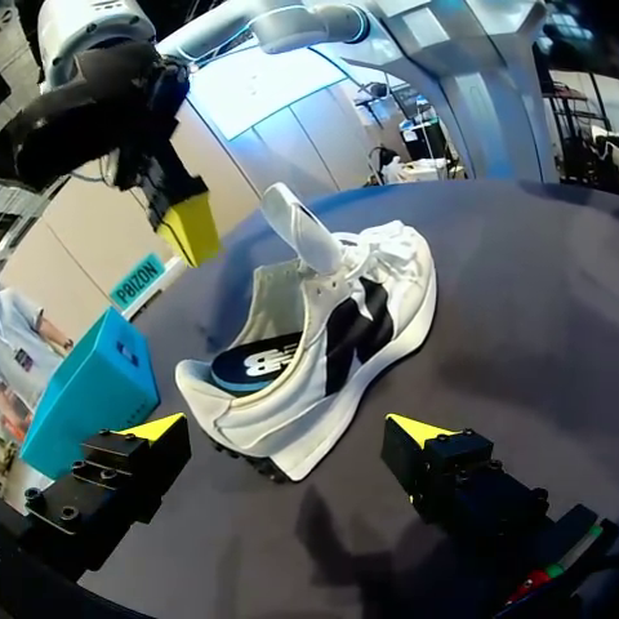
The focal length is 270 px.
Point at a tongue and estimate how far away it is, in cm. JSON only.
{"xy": [288, 218], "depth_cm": 16.2}
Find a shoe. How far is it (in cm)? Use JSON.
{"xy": [343, 310], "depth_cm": 19.4}
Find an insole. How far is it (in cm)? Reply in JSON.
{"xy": [245, 368], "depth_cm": 19.3}
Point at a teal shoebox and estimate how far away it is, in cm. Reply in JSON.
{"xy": [102, 387], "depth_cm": 33.8}
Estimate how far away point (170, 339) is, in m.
0.568
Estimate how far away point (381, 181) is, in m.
2.258
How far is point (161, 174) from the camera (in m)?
0.133
